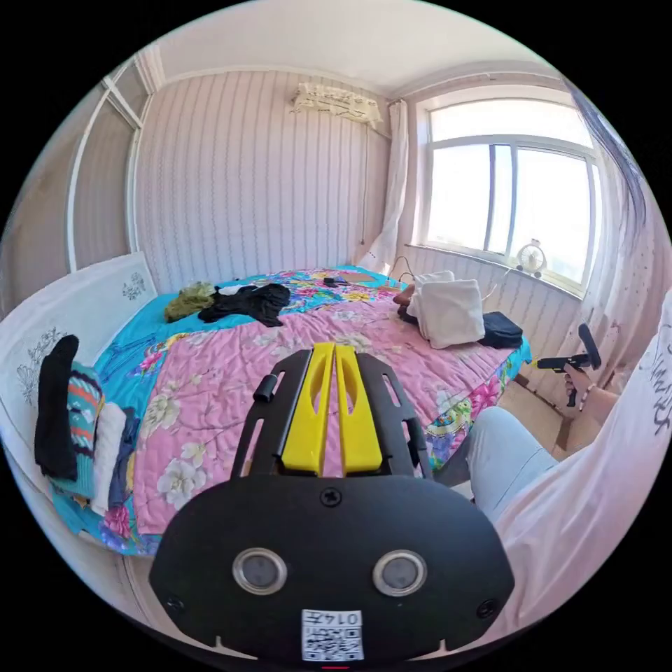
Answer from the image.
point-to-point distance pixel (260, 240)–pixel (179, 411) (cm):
243.1
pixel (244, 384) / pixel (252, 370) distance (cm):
9.5
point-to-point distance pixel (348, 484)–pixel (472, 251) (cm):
293.3
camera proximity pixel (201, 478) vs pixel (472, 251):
pixel (201, 478)
